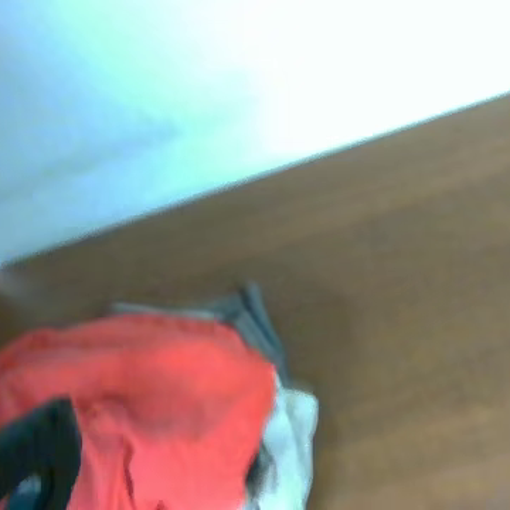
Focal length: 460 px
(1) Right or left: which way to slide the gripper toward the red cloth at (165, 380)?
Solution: The lateral correction needed for the red cloth at (165, 380) is to the left.
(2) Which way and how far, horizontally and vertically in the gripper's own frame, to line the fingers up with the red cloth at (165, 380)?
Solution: To center the red cloth at (165, 380) on the tool axis, the gripper moves 0.117 m left and 0.186 m down.
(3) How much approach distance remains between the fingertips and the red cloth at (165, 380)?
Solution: Measured along the approach axis, the fingertips are short of the red cloth at (165, 380) by 0.224 m.
